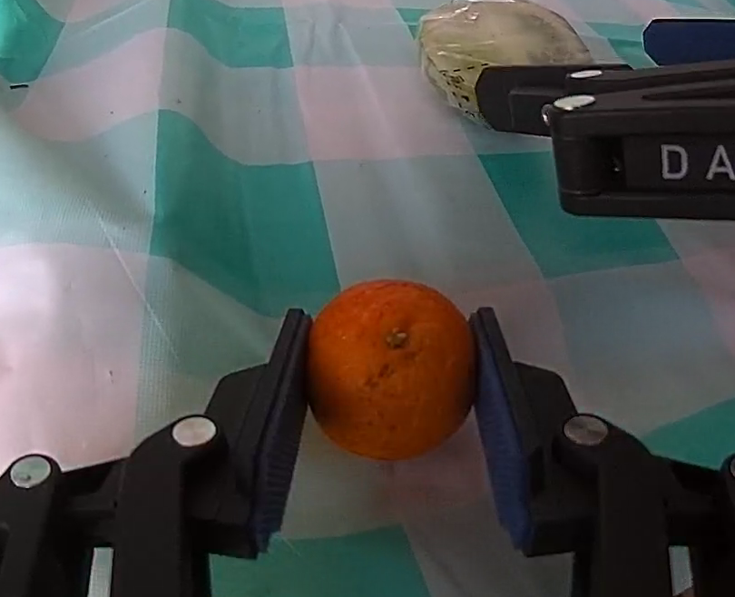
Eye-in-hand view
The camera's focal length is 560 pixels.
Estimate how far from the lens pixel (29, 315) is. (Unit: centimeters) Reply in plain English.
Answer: The estimated depth of pixel (29, 315) from the camera is 9.8cm.
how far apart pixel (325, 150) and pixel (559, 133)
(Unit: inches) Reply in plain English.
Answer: The direct distance between pixel (325, 150) and pixel (559, 133) works out to 4.0in.
